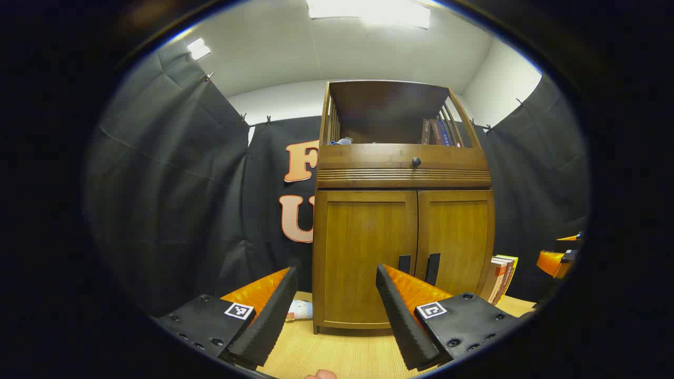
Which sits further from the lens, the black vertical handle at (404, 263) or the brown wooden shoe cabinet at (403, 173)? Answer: the brown wooden shoe cabinet
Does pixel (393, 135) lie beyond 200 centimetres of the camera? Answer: no
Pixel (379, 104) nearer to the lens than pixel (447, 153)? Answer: no
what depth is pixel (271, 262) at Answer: approx. 95.7 centimetres
